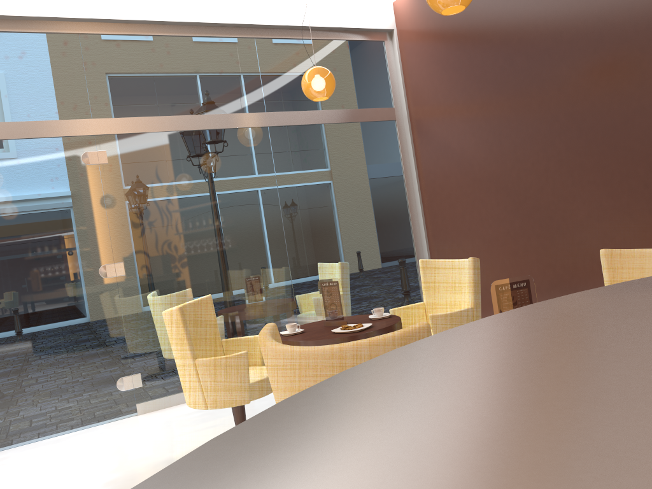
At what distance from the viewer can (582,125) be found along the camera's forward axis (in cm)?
431

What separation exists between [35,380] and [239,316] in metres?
1.80

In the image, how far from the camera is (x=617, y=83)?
13.0 feet

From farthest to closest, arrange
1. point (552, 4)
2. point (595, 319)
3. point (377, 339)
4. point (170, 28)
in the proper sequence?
point (170, 28)
point (552, 4)
point (377, 339)
point (595, 319)

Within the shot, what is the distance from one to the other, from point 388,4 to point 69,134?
367cm

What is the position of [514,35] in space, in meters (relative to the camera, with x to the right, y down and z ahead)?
(1.61, -1.78, 4.83)

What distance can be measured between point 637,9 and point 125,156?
4.15 m

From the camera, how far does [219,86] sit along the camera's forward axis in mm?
5484

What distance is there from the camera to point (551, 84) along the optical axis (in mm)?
4537

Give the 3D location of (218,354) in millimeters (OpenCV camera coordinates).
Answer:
(-784, 798, 4100)

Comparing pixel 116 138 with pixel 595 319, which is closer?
pixel 595 319

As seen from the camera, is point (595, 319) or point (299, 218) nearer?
point (595, 319)

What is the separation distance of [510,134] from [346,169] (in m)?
1.76

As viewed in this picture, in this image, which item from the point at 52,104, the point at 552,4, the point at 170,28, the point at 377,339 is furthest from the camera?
the point at 170,28

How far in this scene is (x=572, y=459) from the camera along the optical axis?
1.43ft

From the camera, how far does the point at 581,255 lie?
4.50 m

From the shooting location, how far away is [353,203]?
607 centimetres

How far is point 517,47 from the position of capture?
189 inches

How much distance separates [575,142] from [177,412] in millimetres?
3973

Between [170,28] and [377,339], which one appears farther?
[170,28]

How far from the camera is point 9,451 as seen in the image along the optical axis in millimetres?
4495

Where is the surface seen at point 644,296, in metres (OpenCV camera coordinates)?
(0.60, 0.10, 1.07)

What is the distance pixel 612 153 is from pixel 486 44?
1672 millimetres
